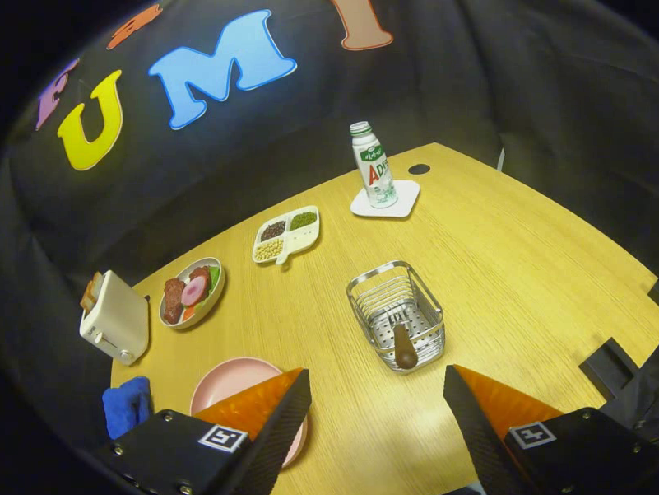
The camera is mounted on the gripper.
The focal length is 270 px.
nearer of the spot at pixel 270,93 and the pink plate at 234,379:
The pink plate at 234,379.
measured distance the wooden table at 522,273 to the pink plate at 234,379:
429 mm.
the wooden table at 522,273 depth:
290 mm.
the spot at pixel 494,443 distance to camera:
54 mm.
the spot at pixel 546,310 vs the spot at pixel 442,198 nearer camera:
The spot at pixel 546,310.
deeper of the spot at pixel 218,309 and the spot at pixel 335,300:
The spot at pixel 218,309.
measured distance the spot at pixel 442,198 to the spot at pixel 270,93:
495 mm.
